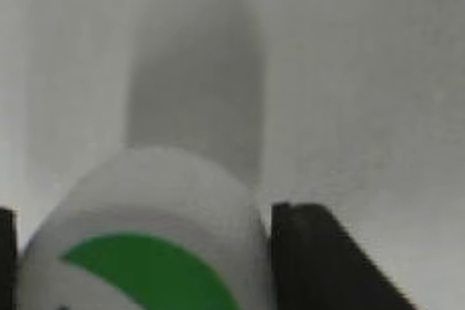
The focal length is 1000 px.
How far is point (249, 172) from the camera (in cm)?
13.5
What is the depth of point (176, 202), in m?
0.11
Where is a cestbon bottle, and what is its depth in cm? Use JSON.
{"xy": [143, 300], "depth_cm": 10.8}
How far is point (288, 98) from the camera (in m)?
0.13
